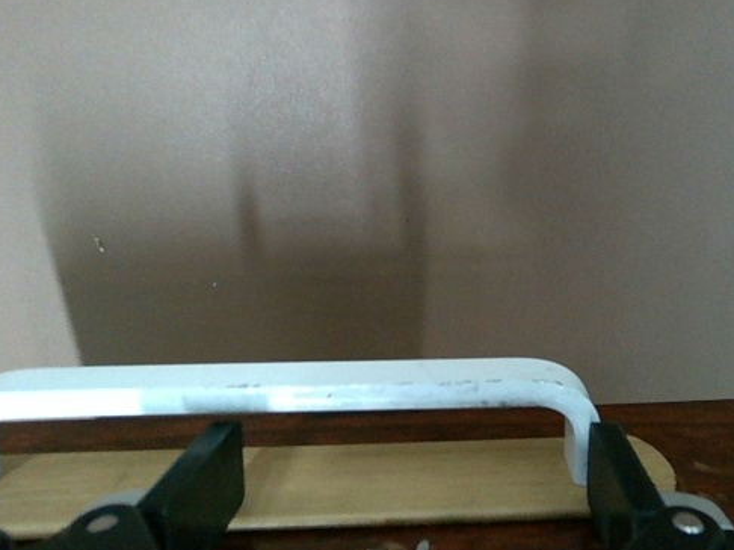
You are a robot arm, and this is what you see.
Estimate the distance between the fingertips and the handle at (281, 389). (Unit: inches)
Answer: approx 1.7 inches
